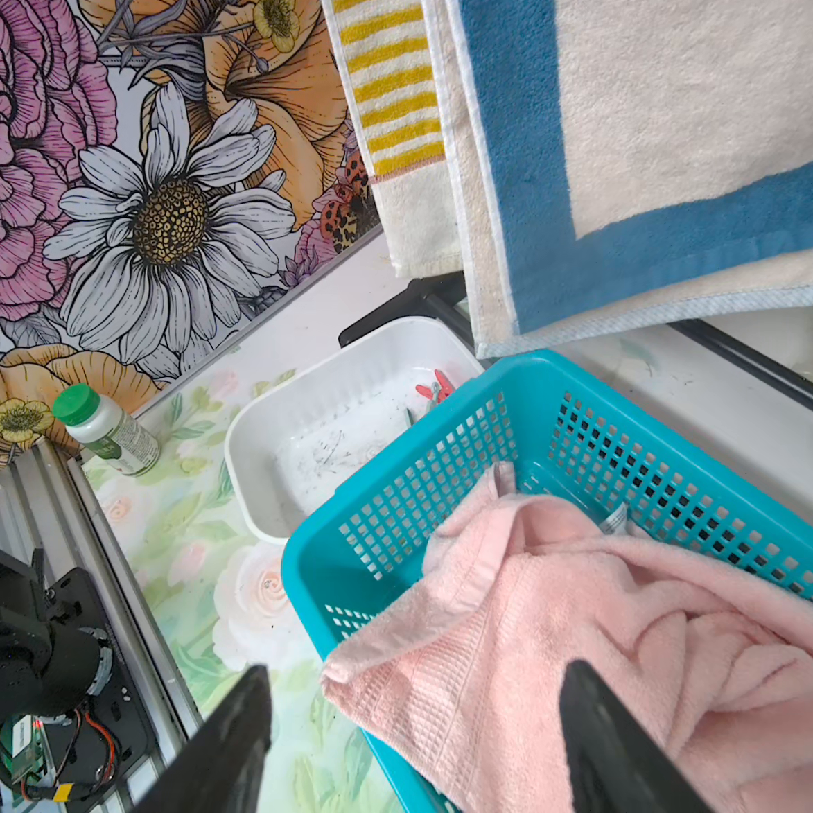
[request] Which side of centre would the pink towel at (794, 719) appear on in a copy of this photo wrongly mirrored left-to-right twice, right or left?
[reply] Right
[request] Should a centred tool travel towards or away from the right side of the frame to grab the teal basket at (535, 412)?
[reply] Towards
